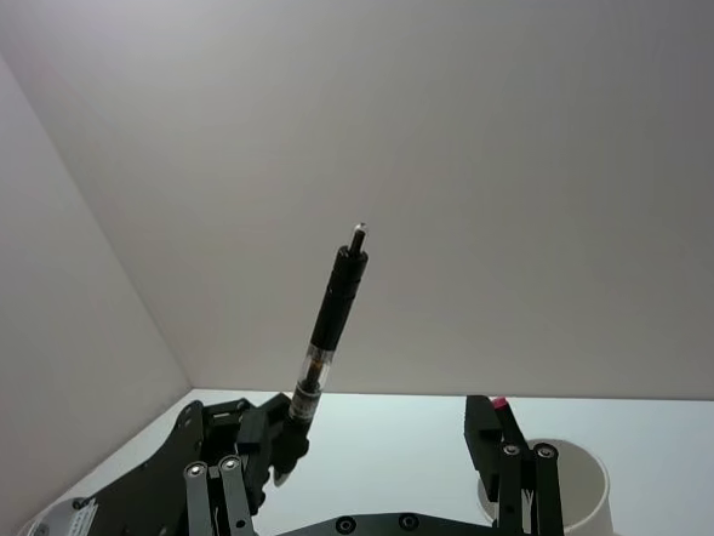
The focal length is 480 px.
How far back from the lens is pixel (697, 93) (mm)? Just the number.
378

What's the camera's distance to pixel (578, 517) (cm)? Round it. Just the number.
35

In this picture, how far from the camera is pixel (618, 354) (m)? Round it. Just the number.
0.51

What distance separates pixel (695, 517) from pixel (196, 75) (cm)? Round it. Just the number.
71

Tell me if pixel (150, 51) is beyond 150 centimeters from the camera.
no

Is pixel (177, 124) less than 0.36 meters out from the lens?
no

